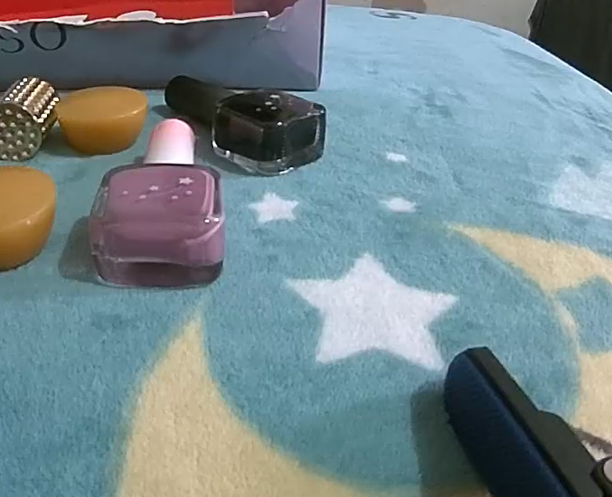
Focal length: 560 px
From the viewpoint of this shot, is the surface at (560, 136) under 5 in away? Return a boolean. false
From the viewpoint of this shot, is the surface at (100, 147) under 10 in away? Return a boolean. true
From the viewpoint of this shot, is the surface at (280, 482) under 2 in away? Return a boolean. false
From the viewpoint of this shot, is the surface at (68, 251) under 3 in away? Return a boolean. false
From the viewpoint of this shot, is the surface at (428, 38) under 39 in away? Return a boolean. true
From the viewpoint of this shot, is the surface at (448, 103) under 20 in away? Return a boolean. true
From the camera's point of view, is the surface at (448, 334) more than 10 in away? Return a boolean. false
